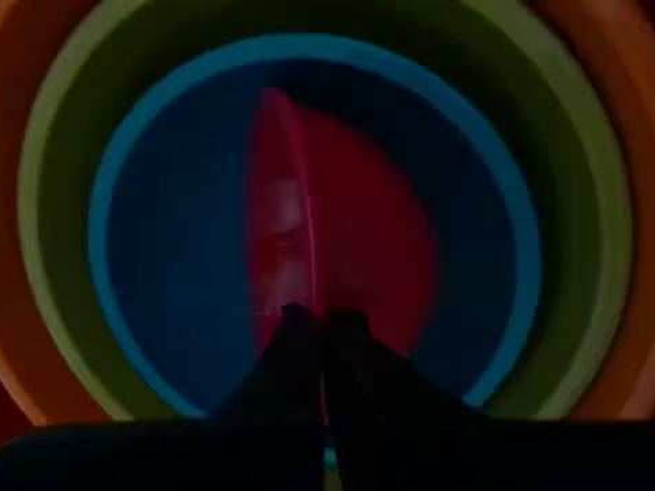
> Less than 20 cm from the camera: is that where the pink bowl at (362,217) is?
Yep
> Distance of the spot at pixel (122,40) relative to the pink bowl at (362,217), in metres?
0.096 m
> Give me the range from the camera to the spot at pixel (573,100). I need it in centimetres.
11.6 cm
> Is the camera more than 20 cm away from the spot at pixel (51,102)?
Nope
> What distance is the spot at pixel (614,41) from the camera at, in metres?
0.107 m
